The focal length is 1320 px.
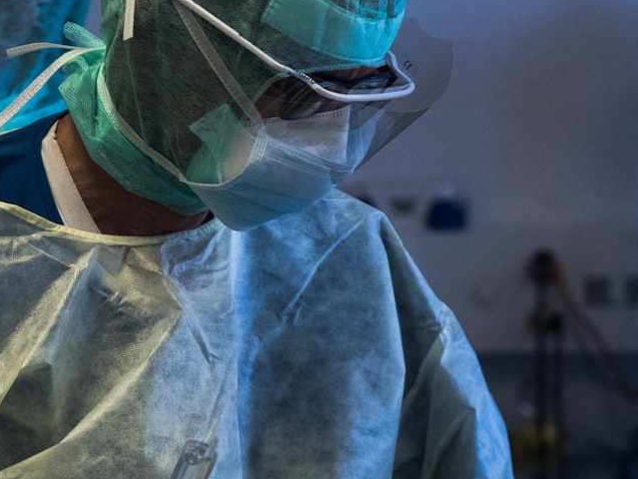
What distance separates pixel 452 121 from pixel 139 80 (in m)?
1.66

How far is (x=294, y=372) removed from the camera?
1.05m

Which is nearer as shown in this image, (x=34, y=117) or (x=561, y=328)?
(x=34, y=117)

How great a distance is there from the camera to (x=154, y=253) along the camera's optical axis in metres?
1.00

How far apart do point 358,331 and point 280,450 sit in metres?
0.11

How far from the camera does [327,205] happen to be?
110cm

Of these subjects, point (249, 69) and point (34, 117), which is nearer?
point (249, 69)

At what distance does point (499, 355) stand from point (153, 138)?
1.85 metres

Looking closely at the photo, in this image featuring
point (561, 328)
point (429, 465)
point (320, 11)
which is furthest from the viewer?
point (561, 328)

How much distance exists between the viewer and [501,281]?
8.70 feet

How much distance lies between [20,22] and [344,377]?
85cm

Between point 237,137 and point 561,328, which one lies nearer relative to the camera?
point 237,137

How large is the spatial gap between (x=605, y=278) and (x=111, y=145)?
75.8 inches

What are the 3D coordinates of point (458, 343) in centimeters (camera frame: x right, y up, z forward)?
(11, -9, 113)

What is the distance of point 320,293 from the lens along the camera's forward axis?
3.50 feet

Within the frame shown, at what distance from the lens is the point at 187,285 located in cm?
100

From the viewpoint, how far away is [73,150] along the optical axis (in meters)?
1.01

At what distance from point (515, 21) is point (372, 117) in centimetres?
169

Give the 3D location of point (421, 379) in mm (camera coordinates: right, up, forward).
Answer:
(83, -116, 1114)

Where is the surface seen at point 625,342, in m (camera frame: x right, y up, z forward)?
(0.62, -0.21, 2.79)

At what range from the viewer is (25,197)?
0.98m

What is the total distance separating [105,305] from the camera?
3.19 ft

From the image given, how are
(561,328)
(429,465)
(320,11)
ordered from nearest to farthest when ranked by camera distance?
(320,11), (429,465), (561,328)
